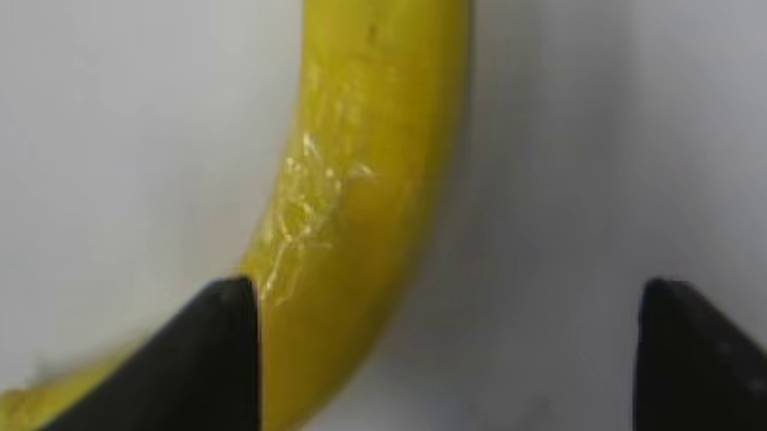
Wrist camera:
Prompt: Where does the banana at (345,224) sit, left or right, with respect to the gripper?
[a] left [b] right
Response: a

Prompt: I need the approach-axis distance from the fingertips to the banana.
[a] 0.122 m [b] 0.045 m [c] 0.199 m [d] 0.074 m
Response: d

